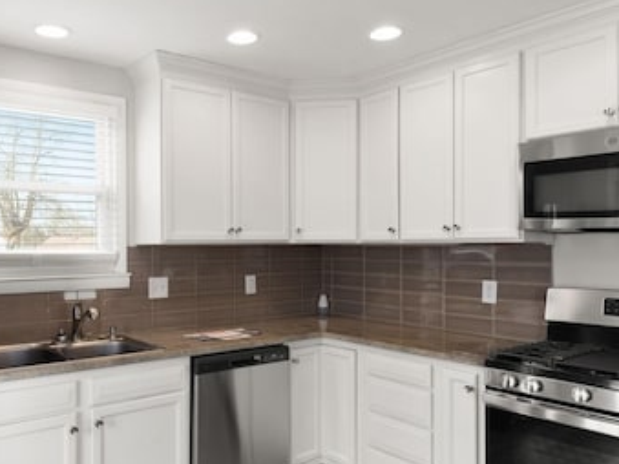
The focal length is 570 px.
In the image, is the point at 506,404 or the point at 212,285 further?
the point at 212,285

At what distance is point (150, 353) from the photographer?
2.56 metres

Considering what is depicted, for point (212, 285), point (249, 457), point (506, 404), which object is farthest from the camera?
point (212, 285)

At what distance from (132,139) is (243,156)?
0.66 meters

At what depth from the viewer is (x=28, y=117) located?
9.23 ft

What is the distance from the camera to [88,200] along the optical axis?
304cm

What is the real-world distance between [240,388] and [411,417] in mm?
866

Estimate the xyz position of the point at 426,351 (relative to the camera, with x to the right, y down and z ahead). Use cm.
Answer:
(54, 57, 281)

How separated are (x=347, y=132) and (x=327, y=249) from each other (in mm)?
991

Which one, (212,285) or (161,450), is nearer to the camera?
(161,450)

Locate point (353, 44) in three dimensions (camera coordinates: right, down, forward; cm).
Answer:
(21, -95, 300)

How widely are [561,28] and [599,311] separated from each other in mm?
1278

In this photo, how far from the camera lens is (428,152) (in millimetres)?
3209

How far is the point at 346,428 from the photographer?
323 cm

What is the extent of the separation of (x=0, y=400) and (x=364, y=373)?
1843 millimetres

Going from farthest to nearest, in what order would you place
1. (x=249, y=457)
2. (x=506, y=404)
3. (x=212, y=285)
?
(x=212, y=285), (x=249, y=457), (x=506, y=404)

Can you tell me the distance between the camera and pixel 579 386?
2.27 m

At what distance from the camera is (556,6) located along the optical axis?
2.62m

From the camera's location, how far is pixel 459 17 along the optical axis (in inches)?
106

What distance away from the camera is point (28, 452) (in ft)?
7.11

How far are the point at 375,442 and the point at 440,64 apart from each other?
204cm

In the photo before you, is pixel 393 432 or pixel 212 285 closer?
pixel 393 432

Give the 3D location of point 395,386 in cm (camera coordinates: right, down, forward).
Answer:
(42, 79, 298)
